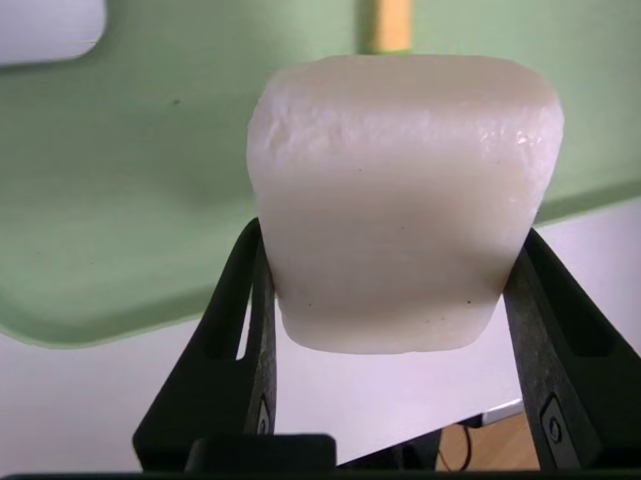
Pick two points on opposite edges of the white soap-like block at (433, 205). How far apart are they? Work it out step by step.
True size ≈ 5.8 cm
Edge pixels: (256, 205), (540, 205)
Apparent size = 540 − 256 = 284 px
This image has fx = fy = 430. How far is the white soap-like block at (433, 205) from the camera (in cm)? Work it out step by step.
Depth = focal length × true size / apparent size = 430 × 5.8 / 284 = 8.8 cm
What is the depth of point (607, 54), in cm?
21.3
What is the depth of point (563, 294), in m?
0.086
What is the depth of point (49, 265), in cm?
17.0
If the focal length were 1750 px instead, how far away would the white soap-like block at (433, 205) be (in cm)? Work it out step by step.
Depth = focal length × true size / apparent size = 1750 × 5.8 / 284 = 35.7 cm
